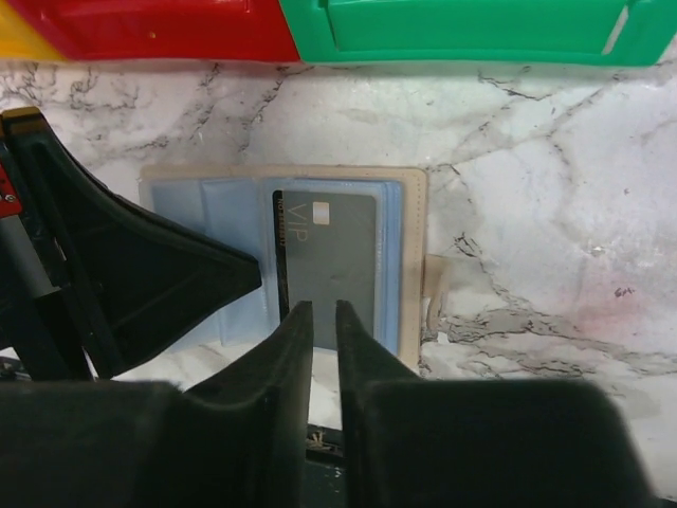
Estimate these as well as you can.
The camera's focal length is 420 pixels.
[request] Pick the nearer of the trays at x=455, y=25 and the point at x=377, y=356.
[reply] the point at x=377, y=356
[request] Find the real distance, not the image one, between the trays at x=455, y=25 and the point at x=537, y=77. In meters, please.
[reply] 0.054 m
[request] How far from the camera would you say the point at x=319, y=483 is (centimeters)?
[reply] 27.5 cm
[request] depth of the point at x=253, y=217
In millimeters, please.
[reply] 220 mm
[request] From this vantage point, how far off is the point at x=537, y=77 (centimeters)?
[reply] 16.6 cm
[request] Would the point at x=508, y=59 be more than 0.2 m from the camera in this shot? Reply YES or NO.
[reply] NO
